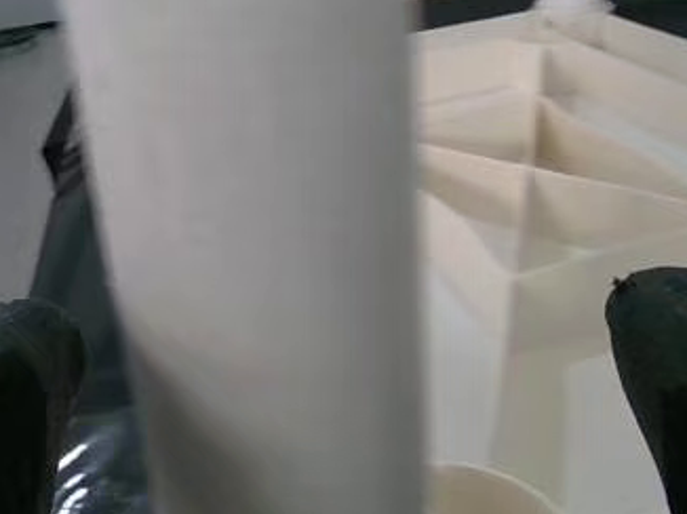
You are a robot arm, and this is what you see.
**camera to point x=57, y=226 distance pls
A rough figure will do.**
50 cm.

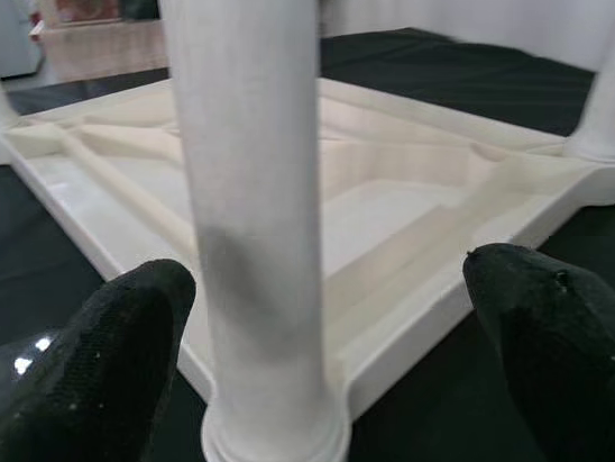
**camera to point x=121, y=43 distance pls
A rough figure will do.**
100 cm.

